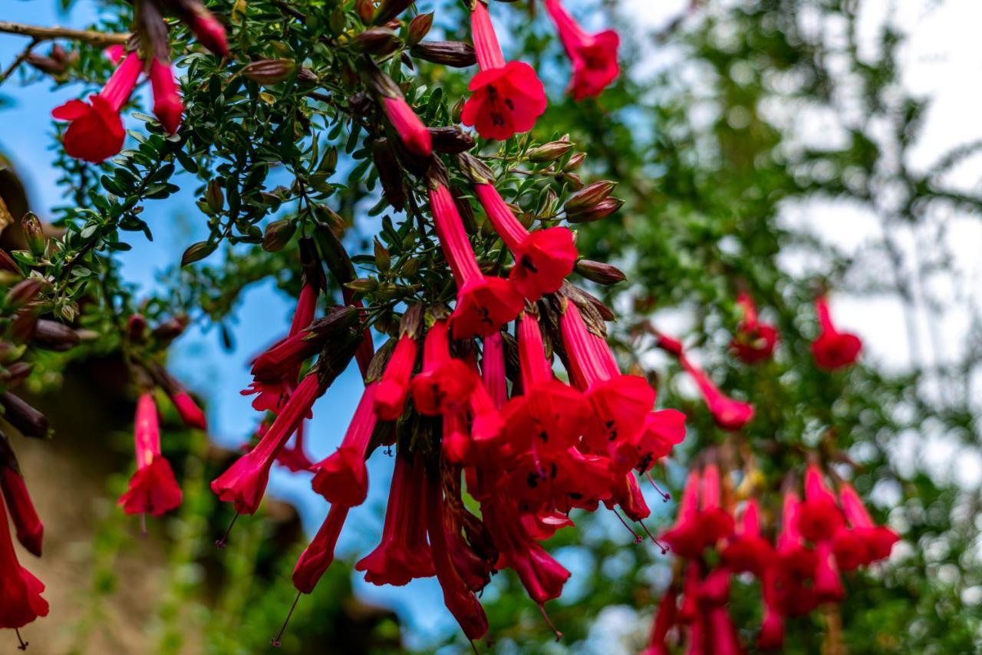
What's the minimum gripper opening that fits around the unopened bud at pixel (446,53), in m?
Around 0.010 m across.
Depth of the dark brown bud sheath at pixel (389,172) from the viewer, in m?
Somewhere near 0.510 m.
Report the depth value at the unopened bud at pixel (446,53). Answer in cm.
Somewhere near 54.5 cm.
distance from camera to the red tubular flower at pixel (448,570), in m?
Approximately 0.515 m.
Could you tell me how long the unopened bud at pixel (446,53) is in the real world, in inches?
Best guess, 1.1 in.
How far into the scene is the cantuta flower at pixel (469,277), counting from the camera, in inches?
I'd say 19.3 in.
